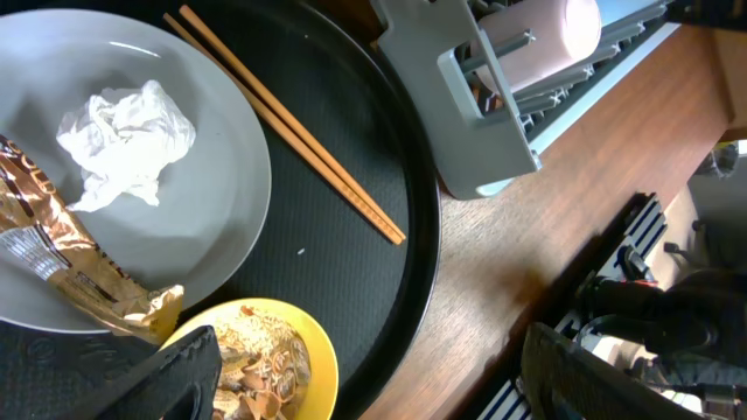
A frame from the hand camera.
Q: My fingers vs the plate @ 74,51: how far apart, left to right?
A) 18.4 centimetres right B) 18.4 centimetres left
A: B
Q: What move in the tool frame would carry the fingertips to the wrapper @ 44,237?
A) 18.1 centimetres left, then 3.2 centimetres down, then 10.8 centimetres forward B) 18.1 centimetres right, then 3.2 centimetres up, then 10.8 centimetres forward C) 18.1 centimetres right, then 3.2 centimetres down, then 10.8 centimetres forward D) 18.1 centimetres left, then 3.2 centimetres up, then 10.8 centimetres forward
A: A
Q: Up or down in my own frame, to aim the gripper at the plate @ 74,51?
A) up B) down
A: A
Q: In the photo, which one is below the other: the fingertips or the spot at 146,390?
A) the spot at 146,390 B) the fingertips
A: A
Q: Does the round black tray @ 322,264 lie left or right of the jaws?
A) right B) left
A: B
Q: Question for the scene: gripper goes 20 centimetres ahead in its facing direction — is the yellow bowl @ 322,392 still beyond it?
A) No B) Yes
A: A
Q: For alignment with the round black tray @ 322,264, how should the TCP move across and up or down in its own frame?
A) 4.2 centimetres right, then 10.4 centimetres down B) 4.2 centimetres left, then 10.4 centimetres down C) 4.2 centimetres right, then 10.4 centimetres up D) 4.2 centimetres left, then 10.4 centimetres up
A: B
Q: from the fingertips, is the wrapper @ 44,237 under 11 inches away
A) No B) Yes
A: B
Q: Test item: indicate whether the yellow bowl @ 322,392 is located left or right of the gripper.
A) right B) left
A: B
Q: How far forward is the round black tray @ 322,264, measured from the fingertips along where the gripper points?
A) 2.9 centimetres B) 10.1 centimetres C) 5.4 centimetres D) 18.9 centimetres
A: D
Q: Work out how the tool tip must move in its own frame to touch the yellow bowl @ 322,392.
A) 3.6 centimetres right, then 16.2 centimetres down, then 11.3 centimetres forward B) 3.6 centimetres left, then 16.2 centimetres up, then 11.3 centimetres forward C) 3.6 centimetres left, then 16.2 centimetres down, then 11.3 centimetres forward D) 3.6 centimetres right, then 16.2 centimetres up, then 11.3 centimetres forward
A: C
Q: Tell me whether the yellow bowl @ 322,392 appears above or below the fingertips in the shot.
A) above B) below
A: B
